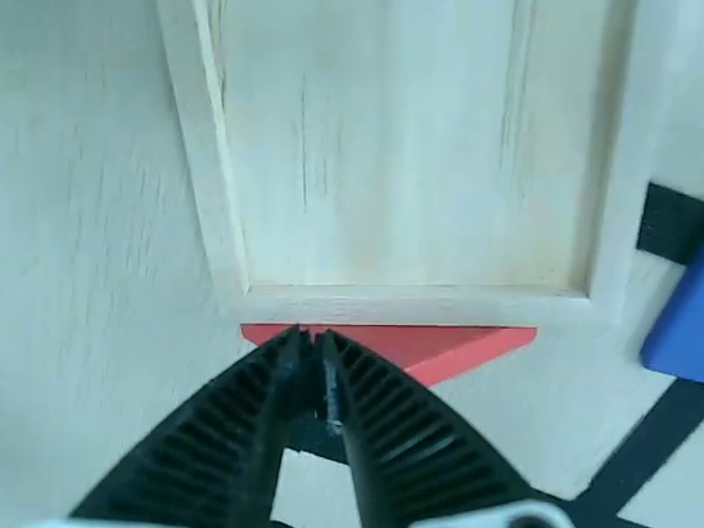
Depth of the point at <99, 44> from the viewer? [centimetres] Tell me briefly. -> From where the picture was taken, the point at <99, 44> is about 16cm away.
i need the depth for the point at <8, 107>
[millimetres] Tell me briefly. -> Relative to the camera, the point at <8, 107> sits at a depth of 168mm.
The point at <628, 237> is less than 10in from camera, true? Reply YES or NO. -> YES.
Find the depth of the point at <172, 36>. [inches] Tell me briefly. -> The point at <172, 36> lies at roughly 6in from the camera.
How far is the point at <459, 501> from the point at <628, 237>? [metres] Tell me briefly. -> The Euclidean distance from the point at <459, 501> to the point at <628, 237> measures 0.12m.
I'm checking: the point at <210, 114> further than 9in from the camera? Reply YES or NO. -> NO.
